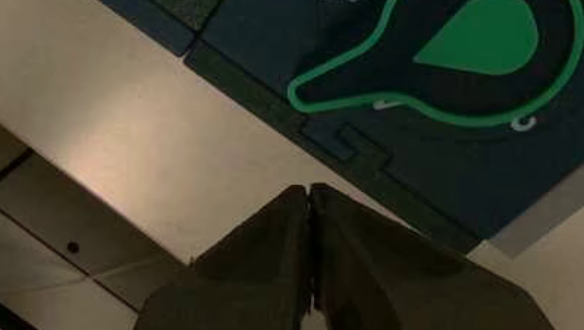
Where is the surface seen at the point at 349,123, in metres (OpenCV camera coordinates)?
(0.016, -0.011, 0.170)

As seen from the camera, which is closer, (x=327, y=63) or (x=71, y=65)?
(x=327, y=63)

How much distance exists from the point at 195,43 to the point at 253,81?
0.061ft

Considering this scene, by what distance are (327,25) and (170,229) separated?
196mm

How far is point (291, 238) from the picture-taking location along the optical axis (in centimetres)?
10.8

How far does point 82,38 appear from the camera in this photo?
0.27 m

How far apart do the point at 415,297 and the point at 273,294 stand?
19mm

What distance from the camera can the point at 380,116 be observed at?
166mm

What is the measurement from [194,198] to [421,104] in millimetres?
189

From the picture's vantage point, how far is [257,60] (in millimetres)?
165

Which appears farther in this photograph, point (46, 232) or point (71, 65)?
point (46, 232)

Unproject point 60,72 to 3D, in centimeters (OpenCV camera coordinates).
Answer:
(-10.8, -4.3, 28.6)

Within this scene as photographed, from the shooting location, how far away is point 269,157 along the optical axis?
28.7 centimetres

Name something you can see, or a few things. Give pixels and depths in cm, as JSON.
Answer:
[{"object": "knob", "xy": [476, 37], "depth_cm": 12.9}]

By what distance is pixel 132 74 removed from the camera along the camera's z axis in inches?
10.95

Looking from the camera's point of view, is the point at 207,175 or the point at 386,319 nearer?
the point at 386,319

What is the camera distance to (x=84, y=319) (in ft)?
1.57

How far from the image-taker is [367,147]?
0.566 feet
